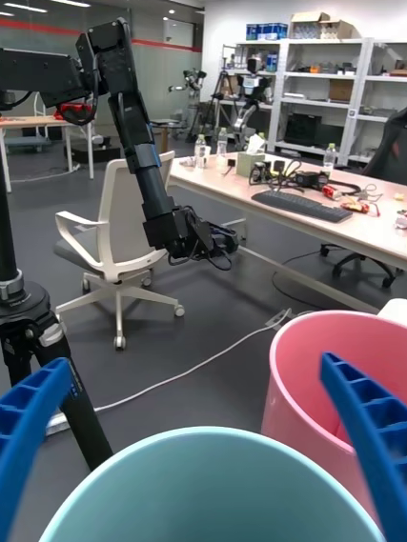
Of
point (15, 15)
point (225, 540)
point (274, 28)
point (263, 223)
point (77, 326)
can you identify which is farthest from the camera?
point (274, 28)

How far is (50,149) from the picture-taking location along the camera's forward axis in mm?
6282

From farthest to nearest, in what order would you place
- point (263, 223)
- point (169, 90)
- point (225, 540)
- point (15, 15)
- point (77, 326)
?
1. point (169, 90)
2. point (15, 15)
3. point (263, 223)
4. point (77, 326)
5. point (225, 540)

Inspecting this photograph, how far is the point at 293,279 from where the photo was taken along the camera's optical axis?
2631 mm

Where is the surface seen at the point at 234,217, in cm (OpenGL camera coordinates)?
(29.7, 52.5, -365.8)

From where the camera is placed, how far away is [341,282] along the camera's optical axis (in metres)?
2.675

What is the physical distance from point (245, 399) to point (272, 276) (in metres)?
1.206

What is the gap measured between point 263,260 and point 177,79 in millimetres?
6019

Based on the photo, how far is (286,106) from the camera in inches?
279.59

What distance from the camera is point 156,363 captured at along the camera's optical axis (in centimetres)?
180.5

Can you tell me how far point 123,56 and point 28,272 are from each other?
7.852ft

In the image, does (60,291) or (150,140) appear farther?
(60,291)

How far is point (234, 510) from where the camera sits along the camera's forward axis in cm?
23.6

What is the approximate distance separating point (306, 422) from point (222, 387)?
1500mm

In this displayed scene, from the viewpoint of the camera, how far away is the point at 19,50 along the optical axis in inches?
14.17

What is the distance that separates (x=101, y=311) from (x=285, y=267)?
4.213ft

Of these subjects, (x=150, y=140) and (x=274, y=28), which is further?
(x=274, y=28)

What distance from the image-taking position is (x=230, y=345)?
76.99 inches

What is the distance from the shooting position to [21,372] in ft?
1.805

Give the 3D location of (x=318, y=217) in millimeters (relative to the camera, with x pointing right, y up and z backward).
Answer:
(485, 226, -1576)

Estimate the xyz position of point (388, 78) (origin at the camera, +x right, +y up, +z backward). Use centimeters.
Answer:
(288.3, 300.5, -573.6)

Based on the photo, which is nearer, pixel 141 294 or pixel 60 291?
pixel 141 294

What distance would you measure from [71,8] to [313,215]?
671.3 centimetres
